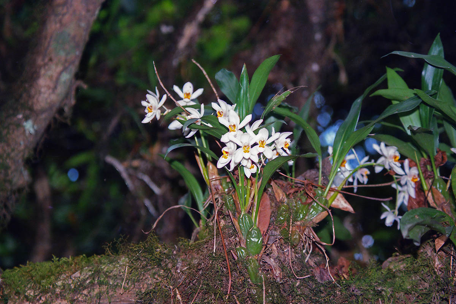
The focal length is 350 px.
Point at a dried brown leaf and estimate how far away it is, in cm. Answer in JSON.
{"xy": [264, 214], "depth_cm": 45.1}
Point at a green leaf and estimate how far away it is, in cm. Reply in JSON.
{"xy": [349, 130], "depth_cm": 49.3}
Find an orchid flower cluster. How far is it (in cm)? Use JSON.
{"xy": [235, 135], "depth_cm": 41.4}
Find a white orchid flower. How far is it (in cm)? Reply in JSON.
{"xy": [410, 178], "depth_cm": 52.2}
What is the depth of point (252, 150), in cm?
41.2
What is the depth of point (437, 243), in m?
0.461
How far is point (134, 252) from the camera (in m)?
0.477
